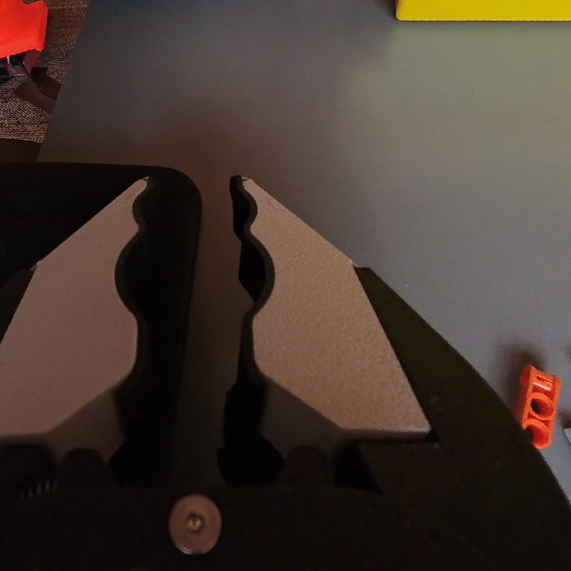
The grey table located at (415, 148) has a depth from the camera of 19cm.
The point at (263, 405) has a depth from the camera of 8cm.
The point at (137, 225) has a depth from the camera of 10cm.
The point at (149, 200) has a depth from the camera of 11cm.
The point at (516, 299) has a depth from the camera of 17cm.
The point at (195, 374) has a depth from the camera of 16cm.
